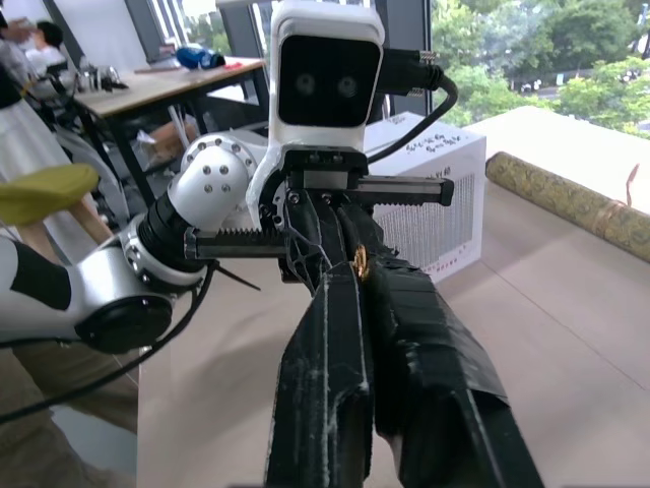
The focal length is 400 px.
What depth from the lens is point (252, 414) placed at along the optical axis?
32.4 centimetres

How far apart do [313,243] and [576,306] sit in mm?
310

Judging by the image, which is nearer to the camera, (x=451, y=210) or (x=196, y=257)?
(x=196, y=257)

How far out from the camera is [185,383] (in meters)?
0.366

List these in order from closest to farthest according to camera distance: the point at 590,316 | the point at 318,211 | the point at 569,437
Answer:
the point at 318,211, the point at 569,437, the point at 590,316

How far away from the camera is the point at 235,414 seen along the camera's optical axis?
0.328m

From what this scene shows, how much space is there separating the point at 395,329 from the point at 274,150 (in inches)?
5.45

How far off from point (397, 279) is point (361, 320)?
14 millimetres

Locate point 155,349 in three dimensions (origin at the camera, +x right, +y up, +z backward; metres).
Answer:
(-0.131, -0.085, -0.323)

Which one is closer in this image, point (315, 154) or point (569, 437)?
point (315, 154)

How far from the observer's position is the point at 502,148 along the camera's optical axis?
24.40 inches

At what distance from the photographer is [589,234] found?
16.18 inches

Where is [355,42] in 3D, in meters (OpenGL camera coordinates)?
(0.014, 0.077, -0.153)

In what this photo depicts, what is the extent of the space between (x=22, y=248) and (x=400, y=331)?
0.955 feet

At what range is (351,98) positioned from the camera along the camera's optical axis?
0.172 metres

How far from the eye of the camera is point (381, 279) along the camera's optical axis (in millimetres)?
77

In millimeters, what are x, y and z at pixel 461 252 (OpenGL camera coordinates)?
(144, -9, -408)

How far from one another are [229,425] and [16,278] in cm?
18.4

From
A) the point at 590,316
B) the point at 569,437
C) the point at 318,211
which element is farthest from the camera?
the point at 590,316

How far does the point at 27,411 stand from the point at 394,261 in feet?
1.120

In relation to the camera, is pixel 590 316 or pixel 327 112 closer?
pixel 327 112

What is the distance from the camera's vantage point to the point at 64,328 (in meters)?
0.272

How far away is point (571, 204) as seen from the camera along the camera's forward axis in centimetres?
43.1
